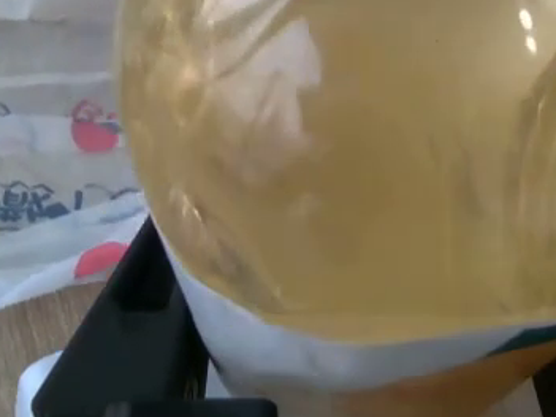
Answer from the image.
Q: distance from the surface at <16, 233> to the surface at <10, 57>? A rough figure will do.
A: Approx. 13 cm.
Q: Which object has the greater depth, the surface at <144, 311> or the surface at <75, 40>?
A: The surface at <75, 40>.
Q: closer to camera: the surface at <21, 281> or the surface at <10, 57>?
A: The surface at <21, 281>.
Q: In this picture, how far from the camera is the surface at <75, 229>? A rough figure will do.
A: Approx. 27 cm.
Q: How far off is the surface at <7, 173> from the surface at <75, 40>? A rough figure will do.
A: Approx. 11 cm.
Q: The surface at <21, 281> from the surface at <144, 311>, distance? A rough figure will do.
A: Approx. 16 cm.
Q: Could you estimate how far the surface at <7, 173> is from the camera? A rough figure will do.
A: Approx. 28 cm.
